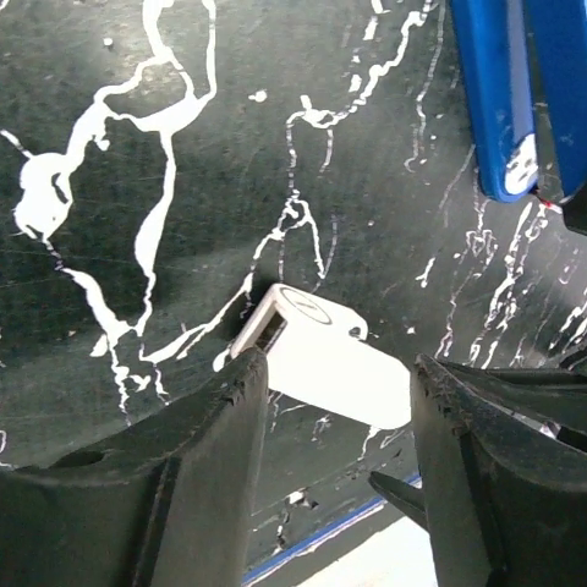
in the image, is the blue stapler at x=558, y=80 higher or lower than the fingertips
Higher.

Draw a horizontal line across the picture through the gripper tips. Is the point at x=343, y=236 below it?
No.

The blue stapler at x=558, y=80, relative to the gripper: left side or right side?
Right.

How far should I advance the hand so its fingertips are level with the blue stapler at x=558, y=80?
6.7 cm.

